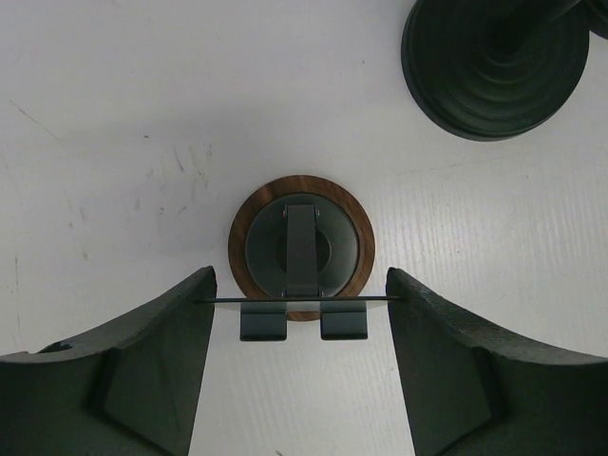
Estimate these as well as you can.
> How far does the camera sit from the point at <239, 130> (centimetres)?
24.0 cm
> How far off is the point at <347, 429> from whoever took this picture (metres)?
0.252 m
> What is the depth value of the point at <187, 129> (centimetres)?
24.0 cm
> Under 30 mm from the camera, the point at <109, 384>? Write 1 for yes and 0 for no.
0
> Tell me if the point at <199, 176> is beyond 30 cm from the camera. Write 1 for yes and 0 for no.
0
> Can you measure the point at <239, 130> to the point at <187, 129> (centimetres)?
3.4 cm
